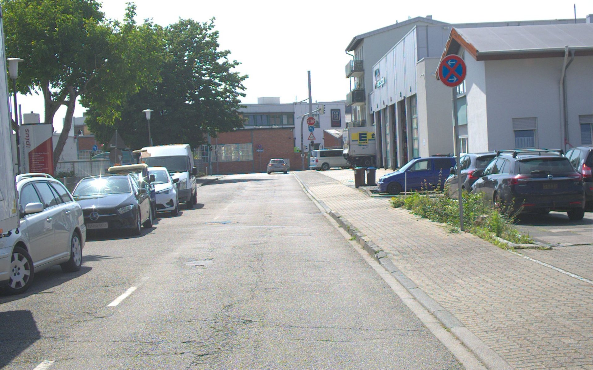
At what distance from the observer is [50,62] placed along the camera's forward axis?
4248 centimetres

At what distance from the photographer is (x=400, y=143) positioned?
7893 cm

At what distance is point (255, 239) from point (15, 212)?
31.2 ft

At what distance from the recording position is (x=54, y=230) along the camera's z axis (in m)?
14.4

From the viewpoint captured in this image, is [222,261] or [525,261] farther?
[222,261]

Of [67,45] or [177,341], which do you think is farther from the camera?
[67,45]

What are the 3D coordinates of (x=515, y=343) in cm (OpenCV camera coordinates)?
(179, 131, 860)

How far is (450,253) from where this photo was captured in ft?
52.2

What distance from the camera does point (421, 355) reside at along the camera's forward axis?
8356 mm

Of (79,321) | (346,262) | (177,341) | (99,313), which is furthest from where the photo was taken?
(346,262)

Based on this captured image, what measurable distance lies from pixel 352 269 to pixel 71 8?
32.6 metres

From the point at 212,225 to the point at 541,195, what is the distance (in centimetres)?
795

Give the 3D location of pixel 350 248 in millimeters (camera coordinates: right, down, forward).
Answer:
(956, 1152, 18233)

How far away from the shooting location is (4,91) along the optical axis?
11339 mm

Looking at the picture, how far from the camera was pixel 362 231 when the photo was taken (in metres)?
21.5

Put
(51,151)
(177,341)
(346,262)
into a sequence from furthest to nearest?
(51,151) → (346,262) → (177,341)

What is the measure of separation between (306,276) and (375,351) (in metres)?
5.57

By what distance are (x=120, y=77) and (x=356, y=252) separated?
29.9 metres

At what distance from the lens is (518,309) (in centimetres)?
1030

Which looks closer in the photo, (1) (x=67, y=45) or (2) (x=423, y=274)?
(2) (x=423, y=274)

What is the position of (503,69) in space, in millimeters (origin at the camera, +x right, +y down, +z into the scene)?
(8352, -4429, 42237)

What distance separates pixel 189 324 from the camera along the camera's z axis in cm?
1019

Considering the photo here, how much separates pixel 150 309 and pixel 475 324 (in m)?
3.44
